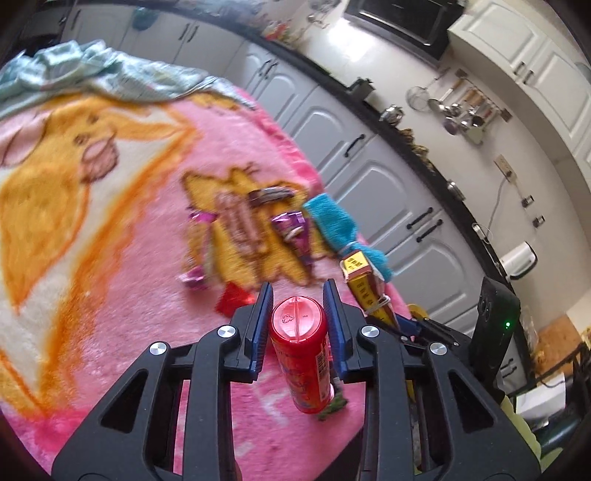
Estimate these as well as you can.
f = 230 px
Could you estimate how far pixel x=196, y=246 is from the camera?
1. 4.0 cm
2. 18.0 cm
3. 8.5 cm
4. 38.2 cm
2. 18.0 cm
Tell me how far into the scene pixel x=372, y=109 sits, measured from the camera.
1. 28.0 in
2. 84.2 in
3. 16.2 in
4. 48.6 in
4. 48.6 in
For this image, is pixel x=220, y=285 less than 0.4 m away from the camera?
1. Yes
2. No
1. Yes
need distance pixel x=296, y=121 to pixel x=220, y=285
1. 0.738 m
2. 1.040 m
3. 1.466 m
2. 1.040 m
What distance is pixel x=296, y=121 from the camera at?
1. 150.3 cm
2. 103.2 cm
2. 103.2 cm
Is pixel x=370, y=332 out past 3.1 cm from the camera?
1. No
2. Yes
2. Yes
